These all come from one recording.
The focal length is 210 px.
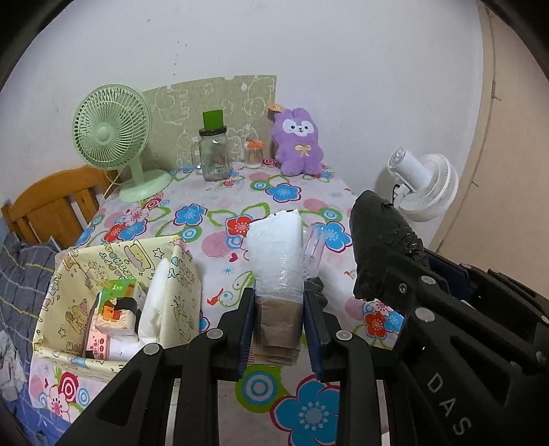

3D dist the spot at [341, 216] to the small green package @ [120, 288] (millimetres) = 409
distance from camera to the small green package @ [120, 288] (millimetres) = 205
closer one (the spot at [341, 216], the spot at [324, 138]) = spot at [341, 216]
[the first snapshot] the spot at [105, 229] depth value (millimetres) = 383
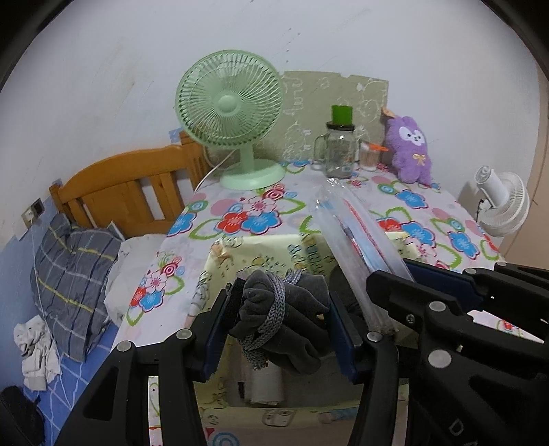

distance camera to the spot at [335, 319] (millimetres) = 94
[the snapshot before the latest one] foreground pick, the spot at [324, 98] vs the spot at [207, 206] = spot at [207, 206]
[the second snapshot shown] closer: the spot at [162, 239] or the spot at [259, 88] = spot at [259, 88]
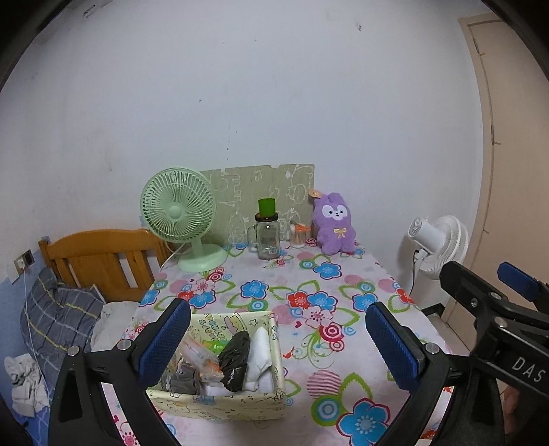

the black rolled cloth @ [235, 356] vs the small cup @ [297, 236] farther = small cup
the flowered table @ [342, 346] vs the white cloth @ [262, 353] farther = flowered table
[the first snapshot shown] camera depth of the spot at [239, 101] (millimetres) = 528
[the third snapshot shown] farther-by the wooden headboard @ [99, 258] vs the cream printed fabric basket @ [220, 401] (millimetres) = 531
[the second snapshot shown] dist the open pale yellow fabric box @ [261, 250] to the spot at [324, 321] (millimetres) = 108
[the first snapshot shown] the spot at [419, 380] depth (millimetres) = 42
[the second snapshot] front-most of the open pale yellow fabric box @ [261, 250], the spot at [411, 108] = open pale yellow fabric box @ [261, 250]
